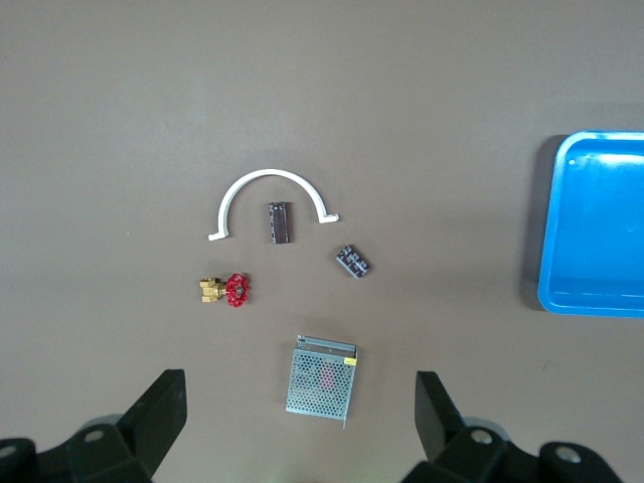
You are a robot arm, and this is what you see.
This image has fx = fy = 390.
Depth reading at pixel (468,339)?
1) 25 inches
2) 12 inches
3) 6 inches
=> 1
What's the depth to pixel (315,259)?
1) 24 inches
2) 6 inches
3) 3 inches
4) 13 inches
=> 1
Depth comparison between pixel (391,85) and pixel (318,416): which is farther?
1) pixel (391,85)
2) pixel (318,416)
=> 2
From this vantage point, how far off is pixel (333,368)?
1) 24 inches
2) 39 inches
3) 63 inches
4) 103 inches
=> 1
